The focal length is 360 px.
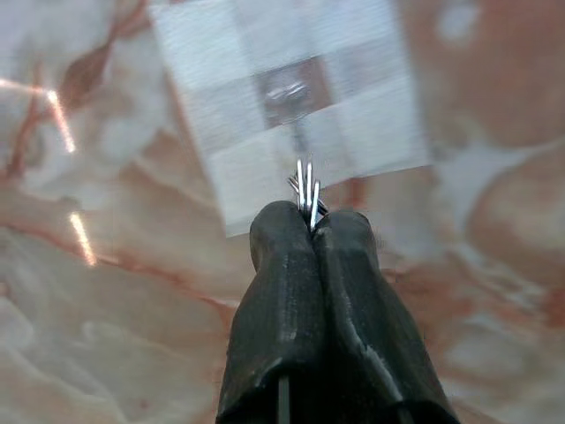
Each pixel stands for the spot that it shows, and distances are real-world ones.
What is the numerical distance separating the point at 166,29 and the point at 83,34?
38mm

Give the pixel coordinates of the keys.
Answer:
(306, 188)

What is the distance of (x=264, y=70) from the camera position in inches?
6.21

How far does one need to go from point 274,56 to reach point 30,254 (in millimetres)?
163

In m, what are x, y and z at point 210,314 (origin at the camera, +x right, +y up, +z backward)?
(-0.043, -0.056, -0.196)

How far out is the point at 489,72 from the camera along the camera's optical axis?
0.513 ft

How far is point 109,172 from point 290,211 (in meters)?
0.117

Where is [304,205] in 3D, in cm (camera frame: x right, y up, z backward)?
(0.5, 0.2, -10.7)

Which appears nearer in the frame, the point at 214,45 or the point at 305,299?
the point at 305,299

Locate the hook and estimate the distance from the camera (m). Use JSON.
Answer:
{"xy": [291, 93], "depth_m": 0.160}

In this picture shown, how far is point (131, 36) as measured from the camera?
155mm

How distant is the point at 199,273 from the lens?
189 millimetres

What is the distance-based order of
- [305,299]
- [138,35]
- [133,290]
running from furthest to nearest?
[133,290]
[138,35]
[305,299]

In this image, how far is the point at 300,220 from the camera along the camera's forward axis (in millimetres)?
96

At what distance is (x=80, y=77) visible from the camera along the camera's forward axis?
0.527ft

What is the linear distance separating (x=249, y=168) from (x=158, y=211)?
0.052 metres

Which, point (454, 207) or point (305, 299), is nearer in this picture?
point (305, 299)

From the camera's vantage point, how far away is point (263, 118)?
16.4 cm

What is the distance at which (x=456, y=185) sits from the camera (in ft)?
0.562
